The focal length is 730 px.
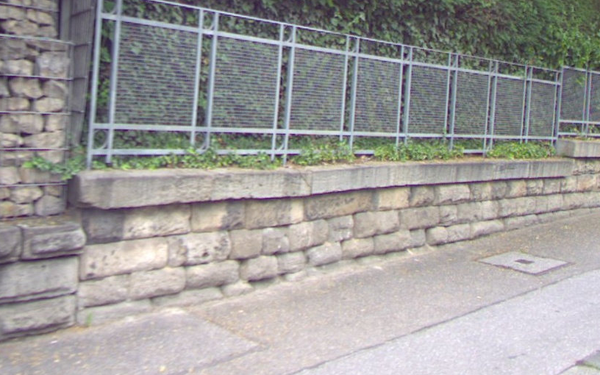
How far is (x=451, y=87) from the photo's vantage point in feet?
26.3

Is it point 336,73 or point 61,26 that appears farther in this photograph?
point 336,73

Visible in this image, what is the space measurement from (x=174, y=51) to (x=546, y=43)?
5.76m

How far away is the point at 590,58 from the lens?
10.1 meters

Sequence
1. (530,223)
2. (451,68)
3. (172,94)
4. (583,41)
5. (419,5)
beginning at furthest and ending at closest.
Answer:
1. (583,41)
2. (530,223)
3. (451,68)
4. (419,5)
5. (172,94)

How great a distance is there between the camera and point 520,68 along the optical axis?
9.17 metres

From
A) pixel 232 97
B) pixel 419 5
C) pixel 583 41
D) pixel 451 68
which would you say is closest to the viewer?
pixel 232 97

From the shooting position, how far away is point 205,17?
17.1ft

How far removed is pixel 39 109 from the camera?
3972mm

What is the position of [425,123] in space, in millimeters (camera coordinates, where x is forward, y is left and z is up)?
(7638, -1191, 617)

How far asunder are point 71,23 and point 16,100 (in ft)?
2.83

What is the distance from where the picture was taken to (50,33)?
15.5 ft

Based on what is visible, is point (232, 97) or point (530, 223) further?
point (530, 223)

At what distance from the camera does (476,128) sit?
27.5ft

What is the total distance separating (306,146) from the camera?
19.2 feet

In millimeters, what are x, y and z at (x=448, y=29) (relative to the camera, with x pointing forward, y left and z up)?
(7747, -1454, 1543)

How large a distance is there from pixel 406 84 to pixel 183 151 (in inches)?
124

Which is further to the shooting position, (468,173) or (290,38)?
(468,173)

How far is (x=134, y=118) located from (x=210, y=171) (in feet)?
2.03

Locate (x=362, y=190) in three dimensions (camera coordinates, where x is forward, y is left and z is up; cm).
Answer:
(638, -49, -1)

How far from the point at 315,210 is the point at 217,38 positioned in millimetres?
1611

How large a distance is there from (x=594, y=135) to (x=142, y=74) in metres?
7.25

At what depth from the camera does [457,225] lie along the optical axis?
25.2ft
